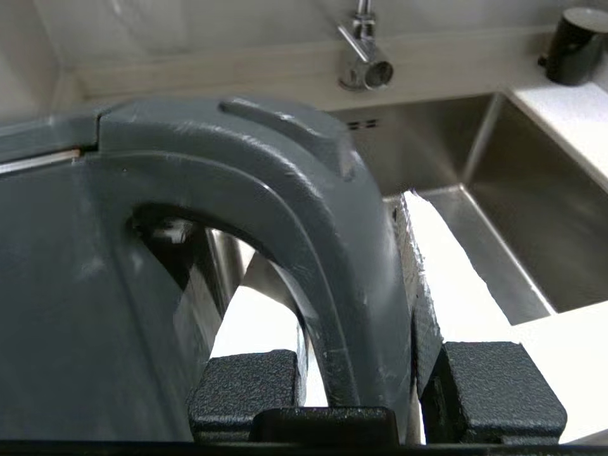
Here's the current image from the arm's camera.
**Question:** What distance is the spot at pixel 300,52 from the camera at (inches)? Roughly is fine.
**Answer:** 26in or so.

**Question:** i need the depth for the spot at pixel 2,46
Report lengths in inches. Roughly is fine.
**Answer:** That's 17in.

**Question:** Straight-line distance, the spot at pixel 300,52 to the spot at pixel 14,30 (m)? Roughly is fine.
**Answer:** Roughly 0.38m in a straight line.

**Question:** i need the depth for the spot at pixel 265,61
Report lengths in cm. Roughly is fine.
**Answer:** Maybe 65cm.

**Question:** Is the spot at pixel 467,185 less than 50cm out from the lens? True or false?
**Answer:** false

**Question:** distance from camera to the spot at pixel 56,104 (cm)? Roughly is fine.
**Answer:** Its depth is about 54cm.

